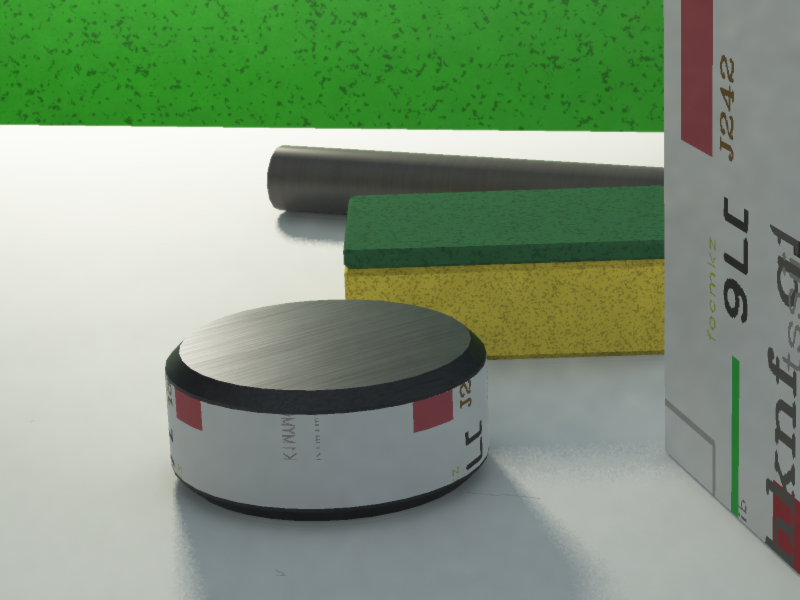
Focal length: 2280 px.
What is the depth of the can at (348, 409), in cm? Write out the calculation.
Actual size ≈ 8.3 cm
Edges: (168, 417), (487, 403)
Size in the image = sqrt((487 - 168)^2 + (417 - 403)^2) = 319 px
Depth = focal length * actual size / size in the image = 2280 * 8.3 / 319 = 59.3 cm
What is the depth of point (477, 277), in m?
0.68
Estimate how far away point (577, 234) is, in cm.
68.9
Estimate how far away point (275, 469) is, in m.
0.57
